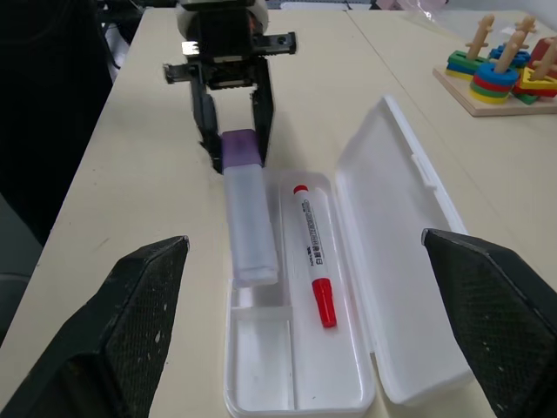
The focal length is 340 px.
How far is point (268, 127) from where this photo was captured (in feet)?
0.784

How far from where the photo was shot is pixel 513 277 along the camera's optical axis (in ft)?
0.220

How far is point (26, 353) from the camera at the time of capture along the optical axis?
0.218 meters

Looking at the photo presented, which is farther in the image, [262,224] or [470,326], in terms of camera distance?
[262,224]

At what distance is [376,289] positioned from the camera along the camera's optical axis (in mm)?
244

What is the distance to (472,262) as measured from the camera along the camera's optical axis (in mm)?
78

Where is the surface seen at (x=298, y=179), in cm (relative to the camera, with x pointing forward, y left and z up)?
(33.3, -2.3, 2.9)

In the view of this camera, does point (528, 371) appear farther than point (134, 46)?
No

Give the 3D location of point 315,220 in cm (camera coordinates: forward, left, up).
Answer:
(28.9, -3.4, -0.9)

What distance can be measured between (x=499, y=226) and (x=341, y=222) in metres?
0.149

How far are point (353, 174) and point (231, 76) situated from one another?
12.7 cm

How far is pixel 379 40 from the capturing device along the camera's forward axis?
23.76 inches

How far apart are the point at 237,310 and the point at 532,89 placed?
1.561 feet

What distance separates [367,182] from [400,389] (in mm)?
144

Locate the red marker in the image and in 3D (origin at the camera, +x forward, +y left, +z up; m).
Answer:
(312,252), at (0.264, -0.028, -0.032)

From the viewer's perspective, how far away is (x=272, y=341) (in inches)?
8.91

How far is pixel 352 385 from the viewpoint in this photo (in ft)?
0.693

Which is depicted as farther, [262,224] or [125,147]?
[125,147]
